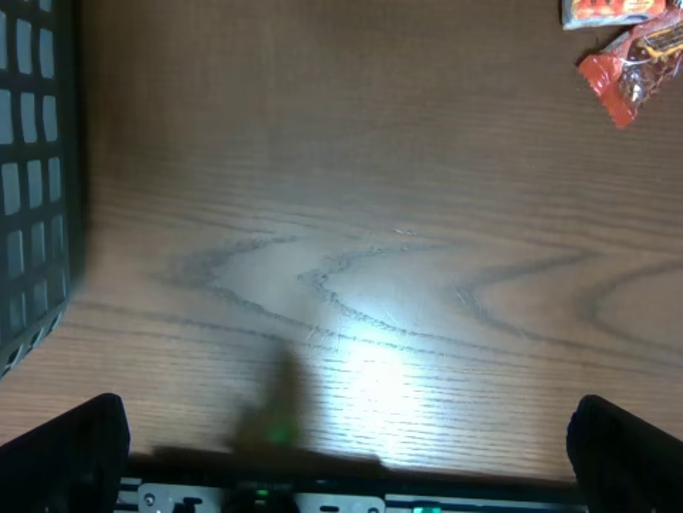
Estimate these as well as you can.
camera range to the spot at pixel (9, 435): 387 mm
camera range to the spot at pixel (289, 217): 337 mm
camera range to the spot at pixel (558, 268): 344 mm
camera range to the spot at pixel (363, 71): 311 mm
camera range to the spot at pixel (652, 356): 361 mm
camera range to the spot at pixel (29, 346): 281 mm
